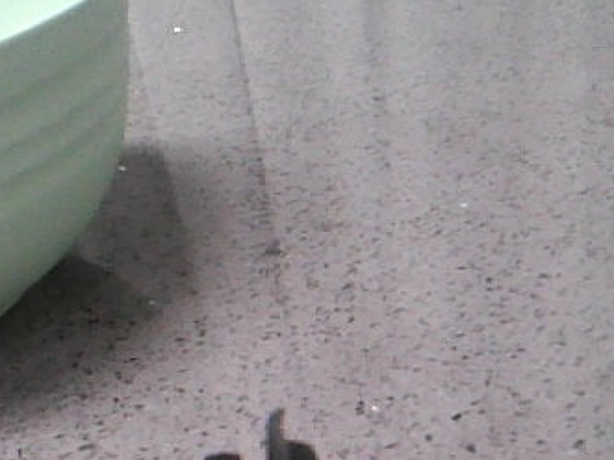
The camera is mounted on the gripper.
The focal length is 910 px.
The image puts the surface at x=69, y=21 at a depth of 23 cm.
The depth at the surface at x=12, y=314 is 29 cm.
The range from the camera to the surface at x=514, y=71 is 42 cm.
The Euclidean distance from the surface at x=605, y=230 to the surface at x=514, y=71 measures 15 cm.
